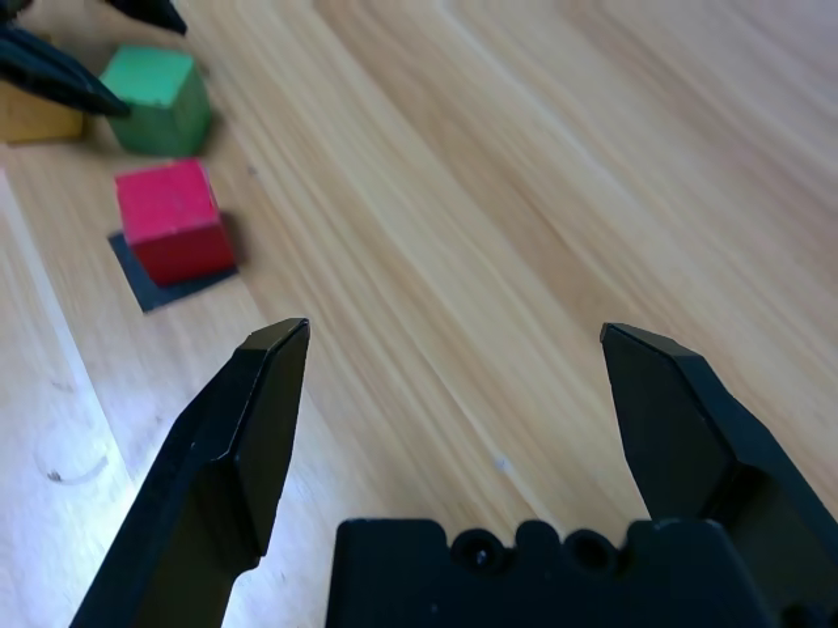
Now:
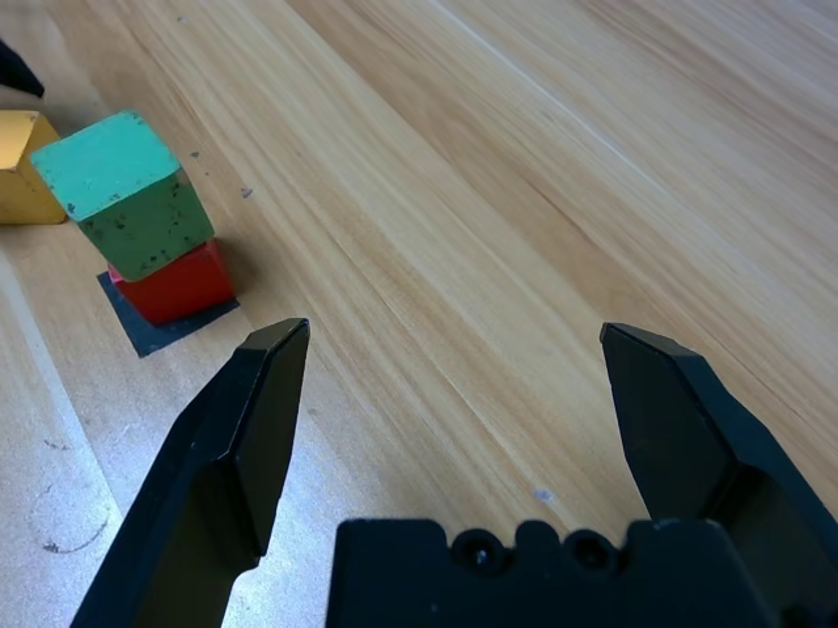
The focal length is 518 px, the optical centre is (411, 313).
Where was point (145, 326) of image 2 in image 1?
[150, 285]
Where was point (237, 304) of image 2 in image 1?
[237, 271]
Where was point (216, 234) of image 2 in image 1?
[220, 206]
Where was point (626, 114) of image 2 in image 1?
[608, 131]
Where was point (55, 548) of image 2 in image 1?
[58, 478]
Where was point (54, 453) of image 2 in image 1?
[59, 393]
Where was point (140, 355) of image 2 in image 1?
[144, 310]
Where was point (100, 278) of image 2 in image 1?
[109, 238]
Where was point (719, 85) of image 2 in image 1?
[693, 114]
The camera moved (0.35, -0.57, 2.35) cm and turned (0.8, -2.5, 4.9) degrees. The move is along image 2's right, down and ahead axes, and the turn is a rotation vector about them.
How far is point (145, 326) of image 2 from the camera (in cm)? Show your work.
Same point in image 1: (150, 285)
Lens distortion: small
Corrected for the turn = (150, 285) rotated by (-0.8, 2.5, -4.9) degrees = (177, 314)
Parallax in x = 177 - 145 = 32 px
Pixels from centre = 177 - 411 = -234 px
Depth = (focal length × move right - pixels from centre × move ahead) / parallax = (518 × 0.35 - (-234) × 2.35) / 32 = (181.3 - (-549.9)) / 32 = 731.2 / 32 = 22.9 cm
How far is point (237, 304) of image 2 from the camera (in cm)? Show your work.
Same point in image 1: (237, 271)
Lens distortion: small
Corrected for the turn = (237, 271) rotated by (-0.8, 2.5, -4.9) degrees = (259, 293)
Parallax in x = 259 - 237 = 22 px
Pixels from centre = 259 - 411 = -152 px
Depth = (focal length × move right - pixels from centre × move ahead) / parallax = (518 × 0.35 - (-152) × 2.35) / 22 = (181.3 - (-357.2)) / 22 = 538.5 / 22 = 24.5 cm
